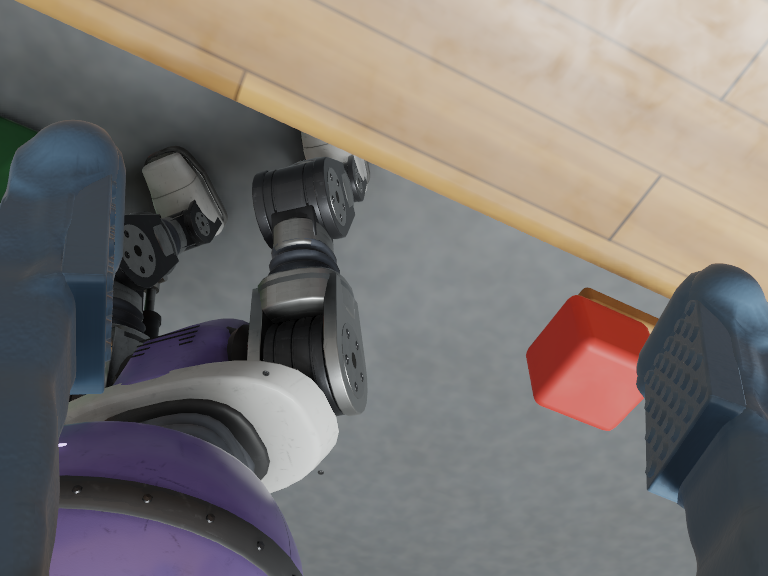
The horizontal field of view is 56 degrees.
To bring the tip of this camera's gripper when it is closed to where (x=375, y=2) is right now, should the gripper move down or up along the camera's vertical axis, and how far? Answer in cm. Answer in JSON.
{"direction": "up", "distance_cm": 16.9}

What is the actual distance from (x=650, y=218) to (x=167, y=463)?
1.481ft

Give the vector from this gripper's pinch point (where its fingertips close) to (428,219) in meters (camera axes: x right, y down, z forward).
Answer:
(0.090, -0.138, 1.368)

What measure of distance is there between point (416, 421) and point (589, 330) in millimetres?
1405

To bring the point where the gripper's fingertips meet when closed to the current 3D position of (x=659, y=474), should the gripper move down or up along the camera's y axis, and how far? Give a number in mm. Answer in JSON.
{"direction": "down", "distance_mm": 35}

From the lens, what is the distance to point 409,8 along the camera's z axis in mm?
439

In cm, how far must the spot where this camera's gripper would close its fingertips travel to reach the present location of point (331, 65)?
35.6

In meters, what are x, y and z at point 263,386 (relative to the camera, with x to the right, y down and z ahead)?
(-0.142, 0.116, 0.844)

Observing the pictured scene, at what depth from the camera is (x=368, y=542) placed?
7.116 feet

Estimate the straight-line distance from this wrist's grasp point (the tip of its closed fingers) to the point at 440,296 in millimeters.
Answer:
1489

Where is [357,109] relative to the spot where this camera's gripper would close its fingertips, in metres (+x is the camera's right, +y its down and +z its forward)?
(-0.021, -0.113, 0.343)

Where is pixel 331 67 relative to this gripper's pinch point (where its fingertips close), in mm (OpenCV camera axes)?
(-37, -137, 327)

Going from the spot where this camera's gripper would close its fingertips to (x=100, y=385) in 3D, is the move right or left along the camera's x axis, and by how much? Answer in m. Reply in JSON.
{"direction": "left", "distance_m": 0.045}

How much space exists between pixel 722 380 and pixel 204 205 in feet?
4.573

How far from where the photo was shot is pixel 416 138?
48.9cm

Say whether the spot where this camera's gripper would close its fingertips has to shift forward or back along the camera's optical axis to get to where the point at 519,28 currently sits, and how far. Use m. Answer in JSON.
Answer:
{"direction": "forward", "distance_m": 0.308}

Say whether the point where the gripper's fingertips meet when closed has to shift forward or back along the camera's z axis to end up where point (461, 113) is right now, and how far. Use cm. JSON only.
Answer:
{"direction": "forward", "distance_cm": 34.1}

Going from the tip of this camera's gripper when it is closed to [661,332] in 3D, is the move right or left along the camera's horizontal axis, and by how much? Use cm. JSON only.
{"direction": "right", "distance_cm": 4.9}

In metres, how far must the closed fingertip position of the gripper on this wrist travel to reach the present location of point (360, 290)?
1.484

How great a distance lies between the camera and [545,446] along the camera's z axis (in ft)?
6.210
